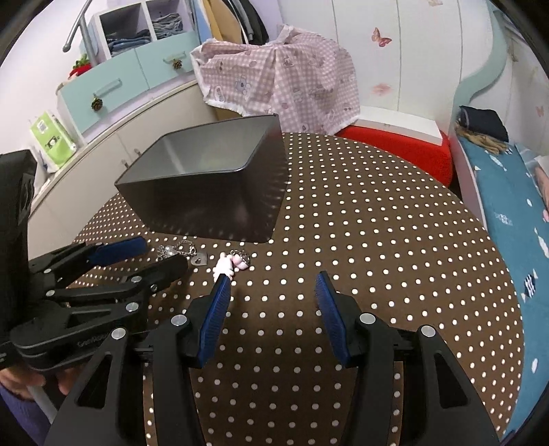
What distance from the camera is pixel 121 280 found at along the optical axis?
169 millimetres

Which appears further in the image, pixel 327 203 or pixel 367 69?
pixel 367 69

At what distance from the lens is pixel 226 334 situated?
0.124 m

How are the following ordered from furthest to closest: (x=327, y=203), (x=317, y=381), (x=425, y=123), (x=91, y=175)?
(x=425, y=123), (x=91, y=175), (x=327, y=203), (x=317, y=381)

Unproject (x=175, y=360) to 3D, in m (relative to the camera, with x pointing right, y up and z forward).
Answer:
(-0.030, -0.042, 0.053)

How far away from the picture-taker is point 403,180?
0.598ft

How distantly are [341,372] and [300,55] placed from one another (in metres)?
0.934

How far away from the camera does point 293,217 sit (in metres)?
0.179

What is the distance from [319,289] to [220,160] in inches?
4.82

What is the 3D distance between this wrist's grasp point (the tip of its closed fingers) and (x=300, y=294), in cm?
2.0

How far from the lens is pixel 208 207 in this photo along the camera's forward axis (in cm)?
14.9

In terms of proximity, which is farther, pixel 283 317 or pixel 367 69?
pixel 367 69

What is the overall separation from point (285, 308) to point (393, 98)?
147.4 centimetres

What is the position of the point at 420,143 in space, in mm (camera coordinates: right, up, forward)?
(794, 447, 847)

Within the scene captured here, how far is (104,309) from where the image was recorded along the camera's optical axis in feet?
0.250

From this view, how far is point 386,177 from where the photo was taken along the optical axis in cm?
19.0

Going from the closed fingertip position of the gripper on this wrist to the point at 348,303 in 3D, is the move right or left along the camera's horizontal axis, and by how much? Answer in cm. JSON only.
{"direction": "right", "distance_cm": 3.3}

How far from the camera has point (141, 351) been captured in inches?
2.29

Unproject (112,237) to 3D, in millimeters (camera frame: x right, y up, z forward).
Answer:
(-203, -12, 217)

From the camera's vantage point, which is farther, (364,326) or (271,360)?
(271,360)

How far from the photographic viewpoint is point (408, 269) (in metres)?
0.126

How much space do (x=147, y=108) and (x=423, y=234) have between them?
95.9 centimetres

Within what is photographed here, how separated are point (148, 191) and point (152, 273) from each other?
2.75 inches

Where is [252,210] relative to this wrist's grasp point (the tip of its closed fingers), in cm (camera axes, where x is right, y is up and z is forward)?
(-1.3, 4.8, 1.3)

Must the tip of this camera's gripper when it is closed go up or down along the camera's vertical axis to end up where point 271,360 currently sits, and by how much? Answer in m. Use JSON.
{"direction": "down", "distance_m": 0.041}

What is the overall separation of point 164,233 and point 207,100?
0.877 meters

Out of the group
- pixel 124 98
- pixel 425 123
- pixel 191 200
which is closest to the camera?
pixel 191 200
